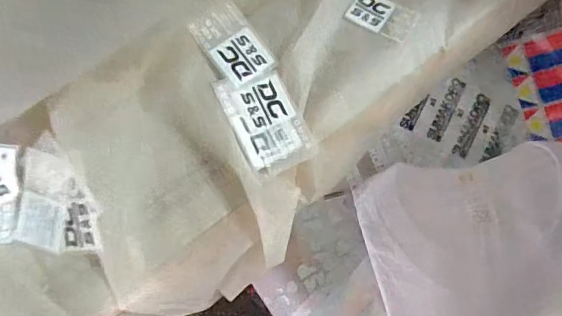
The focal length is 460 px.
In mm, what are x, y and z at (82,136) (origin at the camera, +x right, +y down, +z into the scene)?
(-135, -15, 317)

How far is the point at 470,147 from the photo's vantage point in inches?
17.20

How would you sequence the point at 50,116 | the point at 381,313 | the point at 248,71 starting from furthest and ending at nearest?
1. the point at 381,313
2. the point at 248,71
3. the point at 50,116

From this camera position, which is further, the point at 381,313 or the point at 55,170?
the point at 381,313

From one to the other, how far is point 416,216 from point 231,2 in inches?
9.65

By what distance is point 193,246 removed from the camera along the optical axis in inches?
13.06

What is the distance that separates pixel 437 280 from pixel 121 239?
26.7cm

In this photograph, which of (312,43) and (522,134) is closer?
(312,43)

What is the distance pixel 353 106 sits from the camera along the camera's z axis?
34.6 cm

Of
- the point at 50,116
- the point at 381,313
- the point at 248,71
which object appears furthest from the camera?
the point at 381,313

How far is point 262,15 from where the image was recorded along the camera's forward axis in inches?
14.03

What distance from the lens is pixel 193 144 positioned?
1.124ft

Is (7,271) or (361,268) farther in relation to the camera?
(361,268)

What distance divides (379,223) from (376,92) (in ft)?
0.430

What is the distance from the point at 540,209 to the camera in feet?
1.345

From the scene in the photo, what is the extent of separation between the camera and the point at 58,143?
1.031ft

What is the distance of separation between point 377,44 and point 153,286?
24.2 cm

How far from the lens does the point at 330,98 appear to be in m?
0.343

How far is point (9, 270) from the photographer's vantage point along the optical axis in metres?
0.328

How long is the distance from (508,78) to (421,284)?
212 millimetres

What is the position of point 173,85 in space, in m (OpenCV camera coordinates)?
(-0.080, -0.054, 0.343)

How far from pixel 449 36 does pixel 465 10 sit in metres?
0.029

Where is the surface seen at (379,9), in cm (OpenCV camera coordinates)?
(7.6, -11.5, 35.4)
